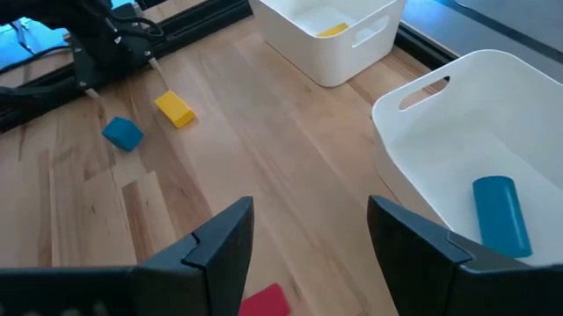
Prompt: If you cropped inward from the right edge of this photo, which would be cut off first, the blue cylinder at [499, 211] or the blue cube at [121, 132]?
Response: The blue cylinder

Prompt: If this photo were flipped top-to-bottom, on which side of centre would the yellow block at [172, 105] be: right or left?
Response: Left

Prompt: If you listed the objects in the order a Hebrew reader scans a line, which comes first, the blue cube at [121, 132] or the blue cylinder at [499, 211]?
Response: The blue cylinder

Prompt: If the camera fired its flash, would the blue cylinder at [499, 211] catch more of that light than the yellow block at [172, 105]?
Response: Yes

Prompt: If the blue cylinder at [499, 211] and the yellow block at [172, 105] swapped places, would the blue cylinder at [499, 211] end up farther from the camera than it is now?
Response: Yes

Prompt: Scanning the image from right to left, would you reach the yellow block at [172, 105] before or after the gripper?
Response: After

